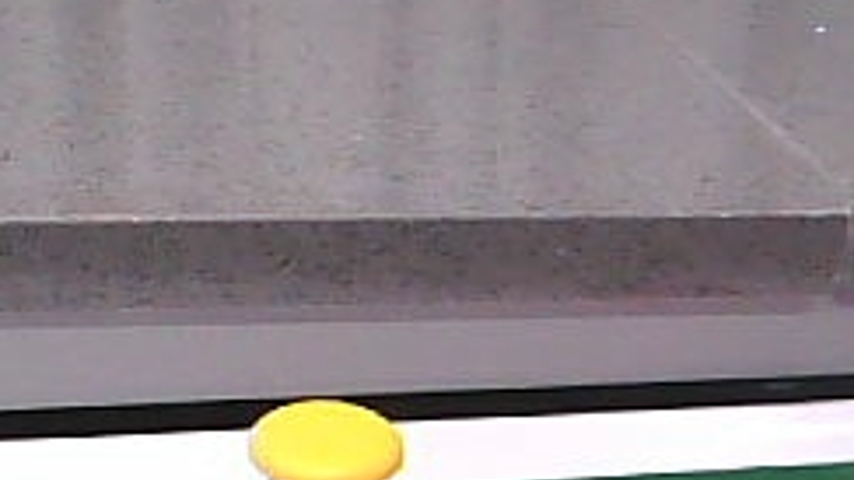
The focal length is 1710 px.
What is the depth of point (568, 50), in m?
0.890
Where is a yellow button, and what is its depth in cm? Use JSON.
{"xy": [327, 450], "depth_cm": 41.9}
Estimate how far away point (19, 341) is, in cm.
66.6
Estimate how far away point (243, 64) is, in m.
0.822
